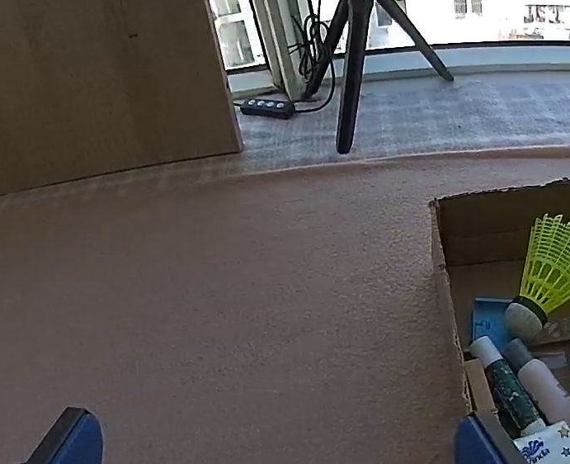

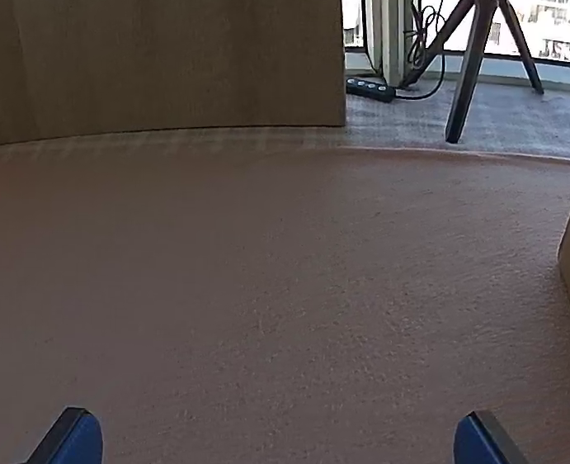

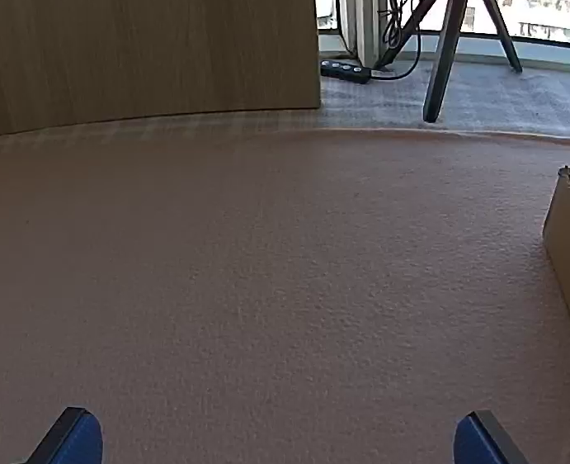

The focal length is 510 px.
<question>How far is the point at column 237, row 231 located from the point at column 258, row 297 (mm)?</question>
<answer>~70 millimeters</answer>
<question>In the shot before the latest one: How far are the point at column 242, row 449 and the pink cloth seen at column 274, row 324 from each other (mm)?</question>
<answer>~94 millimeters</answer>
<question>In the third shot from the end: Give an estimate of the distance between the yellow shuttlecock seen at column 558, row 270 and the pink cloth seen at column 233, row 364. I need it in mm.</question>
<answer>~227 millimeters</answer>
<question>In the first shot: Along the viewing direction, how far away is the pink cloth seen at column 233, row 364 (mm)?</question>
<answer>~346 millimeters</answer>
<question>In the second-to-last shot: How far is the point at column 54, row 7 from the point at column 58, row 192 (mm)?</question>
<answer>~223 millimeters</answer>
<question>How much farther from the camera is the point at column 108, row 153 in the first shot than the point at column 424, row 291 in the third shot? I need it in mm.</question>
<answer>237 millimeters</answer>
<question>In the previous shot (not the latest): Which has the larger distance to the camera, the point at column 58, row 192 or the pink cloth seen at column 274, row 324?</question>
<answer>the point at column 58, row 192</answer>
